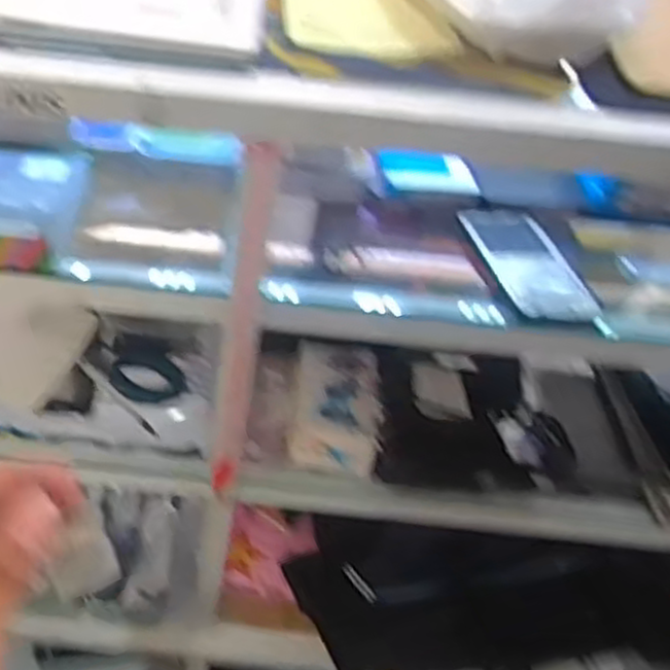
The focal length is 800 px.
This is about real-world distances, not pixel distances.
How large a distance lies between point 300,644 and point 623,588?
0.384 m

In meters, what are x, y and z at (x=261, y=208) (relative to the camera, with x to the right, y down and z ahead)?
(-0.051, -0.084, 0.529)

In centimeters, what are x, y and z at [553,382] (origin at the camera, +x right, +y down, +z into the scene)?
(23.8, 5.4, 94.8)

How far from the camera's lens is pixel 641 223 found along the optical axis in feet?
2.746

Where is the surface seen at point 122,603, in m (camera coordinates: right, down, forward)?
(-0.259, 0.327, 0.933)

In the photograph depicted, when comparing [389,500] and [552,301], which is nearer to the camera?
[552,301]

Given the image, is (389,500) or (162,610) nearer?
(389,500)

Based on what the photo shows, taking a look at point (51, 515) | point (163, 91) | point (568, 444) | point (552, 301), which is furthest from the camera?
point (568, 444)

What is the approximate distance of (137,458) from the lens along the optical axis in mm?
814

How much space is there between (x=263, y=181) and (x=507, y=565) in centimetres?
67.8

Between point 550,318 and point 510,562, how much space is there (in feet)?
1.523

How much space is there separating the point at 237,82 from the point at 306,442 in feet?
1.437

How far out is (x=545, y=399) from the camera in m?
0.943

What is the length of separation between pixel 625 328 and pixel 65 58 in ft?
2.403

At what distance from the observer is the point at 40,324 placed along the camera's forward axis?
33.67 inches

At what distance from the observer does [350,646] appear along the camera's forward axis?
1003 millimetres

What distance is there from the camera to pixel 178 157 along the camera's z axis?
2.368ft

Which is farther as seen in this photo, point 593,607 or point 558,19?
point 593,607

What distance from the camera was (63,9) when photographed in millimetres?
441

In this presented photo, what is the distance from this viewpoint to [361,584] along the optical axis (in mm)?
961

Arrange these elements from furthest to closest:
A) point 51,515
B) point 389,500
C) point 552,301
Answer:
point 389,500 → point 552,301 → point 51,515

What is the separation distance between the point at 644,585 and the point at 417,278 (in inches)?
17.42

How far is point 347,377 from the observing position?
2.833ft
